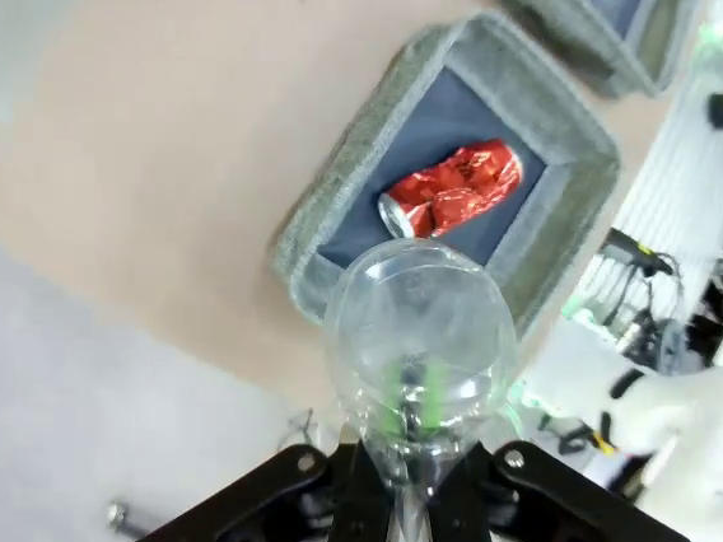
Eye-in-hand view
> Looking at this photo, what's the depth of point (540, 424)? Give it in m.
about 0.75 m
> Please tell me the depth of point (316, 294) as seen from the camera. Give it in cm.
about 40 cm
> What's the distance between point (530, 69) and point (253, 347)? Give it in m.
about 0.36 m
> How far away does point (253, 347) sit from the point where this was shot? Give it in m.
about 0.42 m
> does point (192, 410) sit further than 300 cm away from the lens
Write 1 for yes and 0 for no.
0
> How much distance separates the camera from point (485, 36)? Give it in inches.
about 14 in
